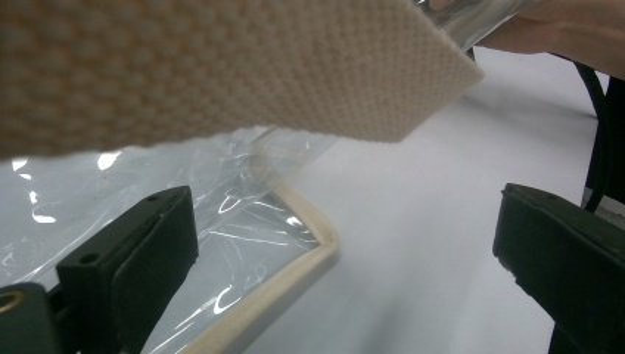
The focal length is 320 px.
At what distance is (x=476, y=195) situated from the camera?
21.9 centimetres

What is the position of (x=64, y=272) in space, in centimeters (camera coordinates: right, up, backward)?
(-4.1, -1.6, -5.3)

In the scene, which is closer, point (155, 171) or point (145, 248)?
point (145, 248)

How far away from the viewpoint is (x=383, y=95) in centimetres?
6.9

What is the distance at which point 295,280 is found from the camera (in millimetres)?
140

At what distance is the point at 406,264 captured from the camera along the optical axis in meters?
0.168

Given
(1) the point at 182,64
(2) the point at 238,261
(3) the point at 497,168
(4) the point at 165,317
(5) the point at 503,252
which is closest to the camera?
(1) the point at 182,64

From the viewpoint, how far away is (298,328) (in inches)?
5.32

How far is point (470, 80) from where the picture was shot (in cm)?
8.3

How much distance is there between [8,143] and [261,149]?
19.1cm

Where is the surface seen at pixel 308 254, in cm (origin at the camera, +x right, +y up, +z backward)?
(-0.2, -3.6, -15.0)

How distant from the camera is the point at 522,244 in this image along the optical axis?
0.082 m

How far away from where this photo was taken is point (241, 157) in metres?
0.208

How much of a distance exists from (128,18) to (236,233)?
13.8 centimetres

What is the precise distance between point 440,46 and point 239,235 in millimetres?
124

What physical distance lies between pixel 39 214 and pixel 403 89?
176mm

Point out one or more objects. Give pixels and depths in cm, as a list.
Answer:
- woven beige strap (221,67): 3.7 cm

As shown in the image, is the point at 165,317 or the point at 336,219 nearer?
the point at 165,317
